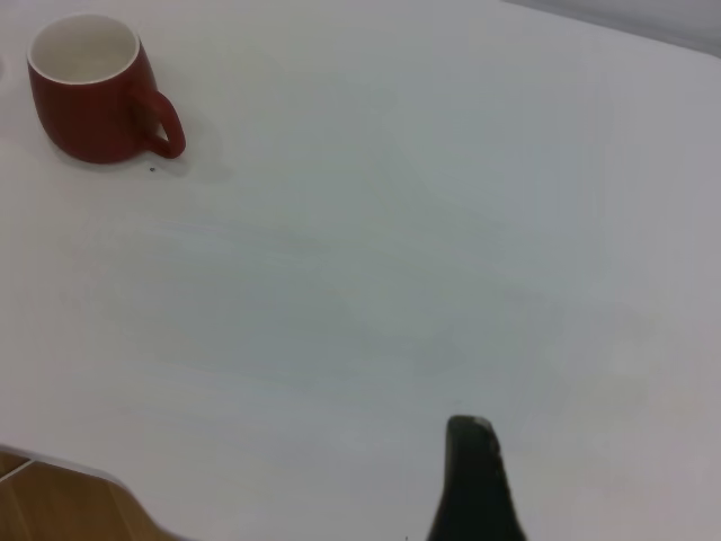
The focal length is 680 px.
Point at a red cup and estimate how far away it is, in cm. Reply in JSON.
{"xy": [101, 107], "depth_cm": 51.4}
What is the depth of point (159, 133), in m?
0.560
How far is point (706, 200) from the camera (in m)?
0.606
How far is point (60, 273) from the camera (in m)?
0.515
